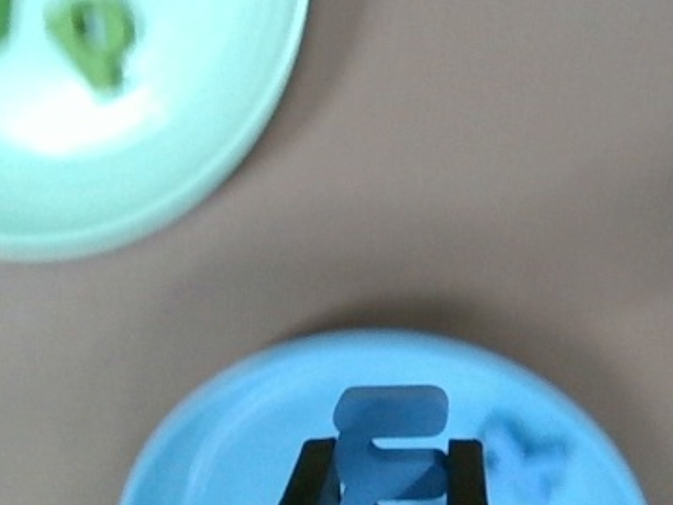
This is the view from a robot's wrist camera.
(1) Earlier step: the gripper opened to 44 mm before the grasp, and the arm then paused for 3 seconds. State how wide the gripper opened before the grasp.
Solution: 44 mm
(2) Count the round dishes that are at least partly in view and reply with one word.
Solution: Two
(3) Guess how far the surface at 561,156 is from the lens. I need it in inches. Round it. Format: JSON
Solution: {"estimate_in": 10}
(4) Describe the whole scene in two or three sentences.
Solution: A pale green dish holding green pieces is at the top left, and a blue dish is at the bottom, both on a plain brownish-grey surface. Black gripper fingers hold a blue, letter-like piece over the blue dish, where another blue piece lies to the right.
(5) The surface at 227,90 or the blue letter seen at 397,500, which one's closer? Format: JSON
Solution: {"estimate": "blue letter seen at 397,500"}
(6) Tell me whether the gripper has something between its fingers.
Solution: Yes, it does.
